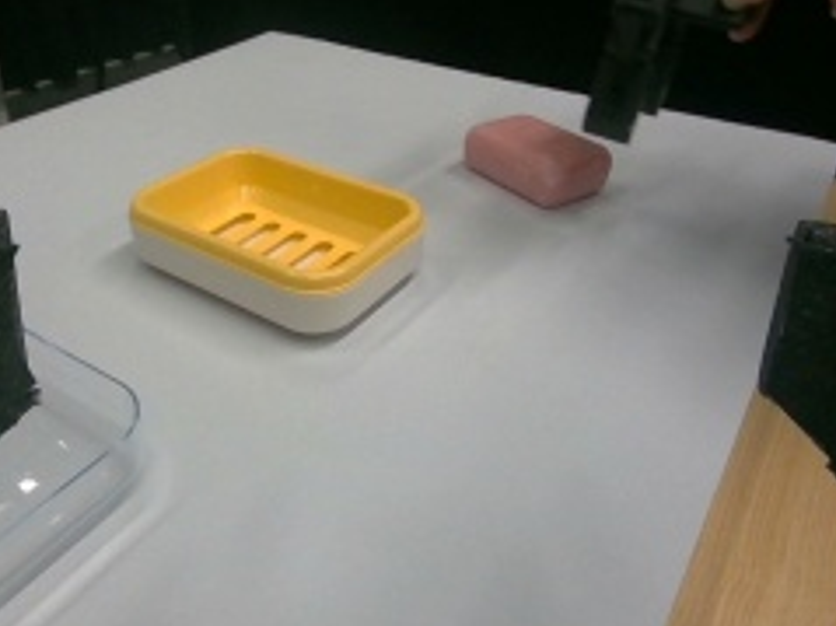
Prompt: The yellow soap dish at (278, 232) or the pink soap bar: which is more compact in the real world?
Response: the pink soap bar

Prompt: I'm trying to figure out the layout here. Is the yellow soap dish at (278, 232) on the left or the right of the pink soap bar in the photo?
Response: left

